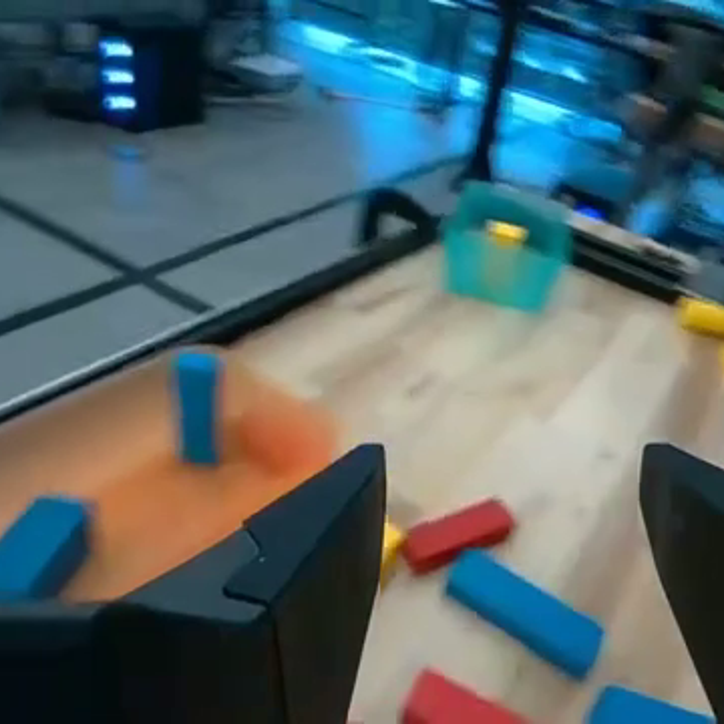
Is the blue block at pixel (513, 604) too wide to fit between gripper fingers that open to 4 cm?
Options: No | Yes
No
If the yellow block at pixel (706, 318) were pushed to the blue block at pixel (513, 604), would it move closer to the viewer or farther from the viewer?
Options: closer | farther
closer
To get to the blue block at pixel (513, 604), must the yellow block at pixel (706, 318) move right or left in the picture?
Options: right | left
left
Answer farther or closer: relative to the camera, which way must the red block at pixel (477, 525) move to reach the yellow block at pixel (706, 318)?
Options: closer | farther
farther
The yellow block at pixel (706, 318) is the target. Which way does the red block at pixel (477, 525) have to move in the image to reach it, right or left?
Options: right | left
right
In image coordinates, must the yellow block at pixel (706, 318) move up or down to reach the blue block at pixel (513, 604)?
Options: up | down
down
